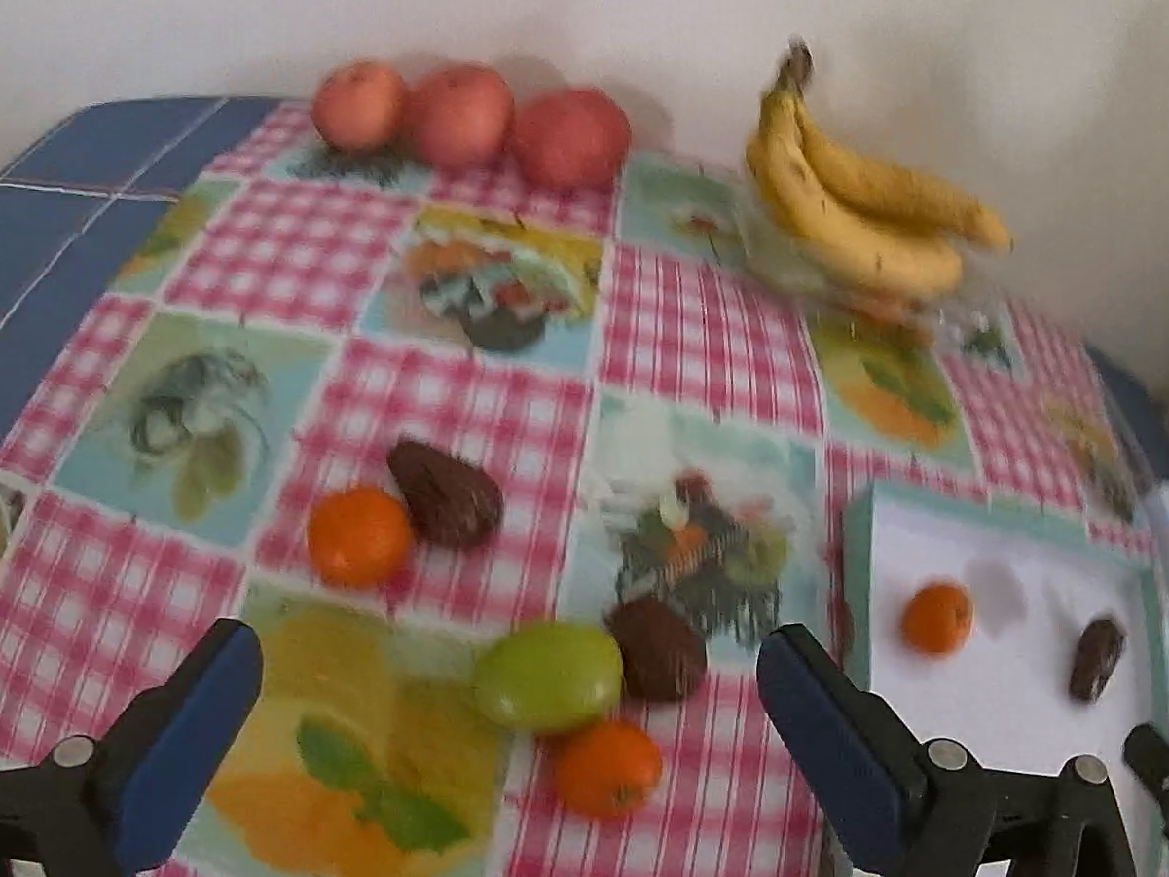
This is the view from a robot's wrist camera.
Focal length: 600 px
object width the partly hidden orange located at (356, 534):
0.04 meters.
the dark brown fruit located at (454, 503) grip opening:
0.05 meters.
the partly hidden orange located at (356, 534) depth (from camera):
0.20 meters.
